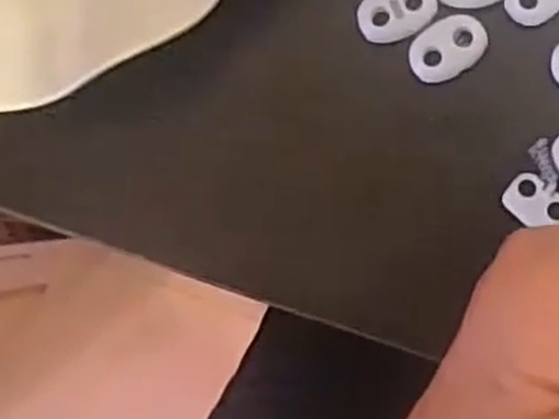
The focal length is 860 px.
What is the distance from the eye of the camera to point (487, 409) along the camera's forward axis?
0.157m

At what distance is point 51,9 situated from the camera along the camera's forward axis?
24.9 centimetres

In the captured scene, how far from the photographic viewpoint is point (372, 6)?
23.5cm

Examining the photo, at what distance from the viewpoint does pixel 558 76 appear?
0.226 m

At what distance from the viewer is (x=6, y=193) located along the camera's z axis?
0.255 metres

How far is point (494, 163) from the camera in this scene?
0.786 ft

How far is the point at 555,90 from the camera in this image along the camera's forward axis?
0.228m

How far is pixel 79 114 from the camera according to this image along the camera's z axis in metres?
0.259
